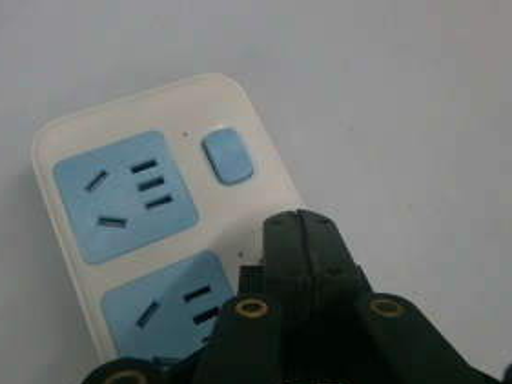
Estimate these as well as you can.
(1) Quick check: the socket wider than 1 cm? Reply YES or NO.
Solution: YES.
(2) How far away from the viewer does the blue switch button sit? I need it in cm.
Solution: 12.5 cm.
(3) how long the blue switch button is? I need it in cm.
Solution: 1.8 cm.
(4) is the blue switch button over 3 cm wide
Reply YES or NO.
Solution: NO.
